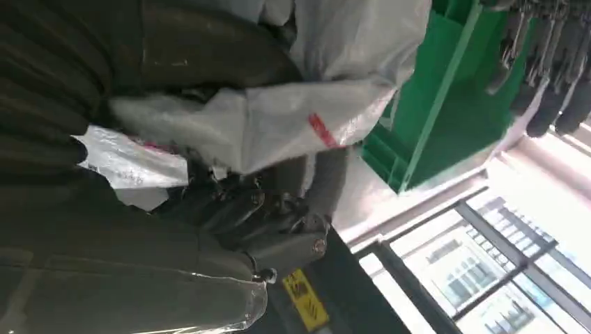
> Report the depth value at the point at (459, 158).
540 millimeters.
